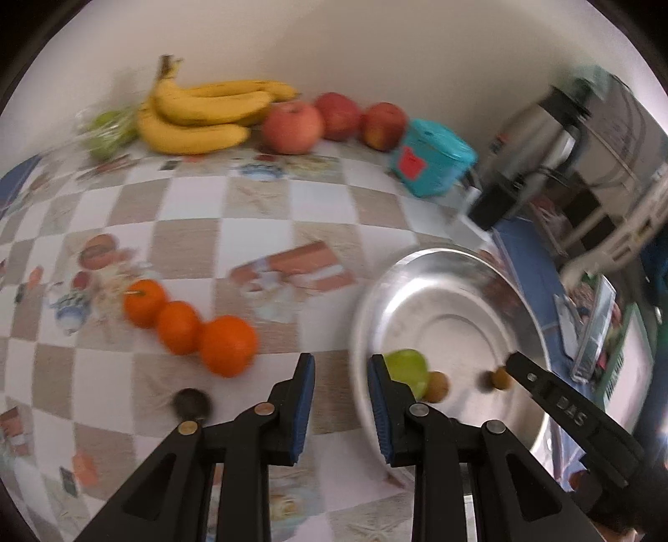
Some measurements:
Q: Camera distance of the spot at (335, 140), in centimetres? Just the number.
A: 32.1
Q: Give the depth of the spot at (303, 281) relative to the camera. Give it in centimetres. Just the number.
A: 20.7
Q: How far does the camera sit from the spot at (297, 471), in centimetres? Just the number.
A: 14.2
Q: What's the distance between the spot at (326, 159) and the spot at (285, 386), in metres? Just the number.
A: 0.289
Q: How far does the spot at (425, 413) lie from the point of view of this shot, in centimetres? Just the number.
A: 7.4
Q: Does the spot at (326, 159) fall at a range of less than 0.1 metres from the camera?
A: no
